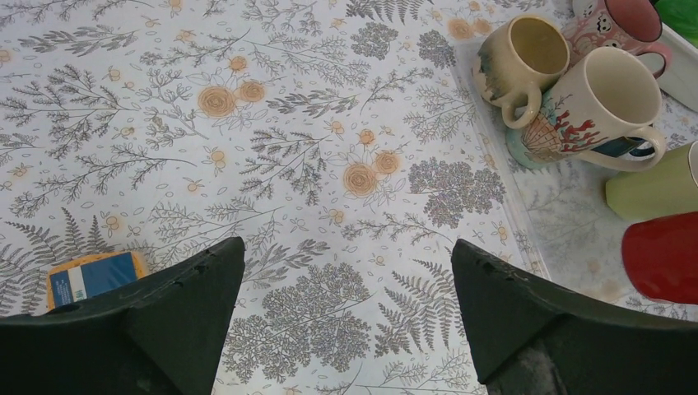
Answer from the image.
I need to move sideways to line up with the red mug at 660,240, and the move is 0.293m to the right.
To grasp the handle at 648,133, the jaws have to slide right.
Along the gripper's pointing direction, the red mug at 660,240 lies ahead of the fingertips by 0.102m.
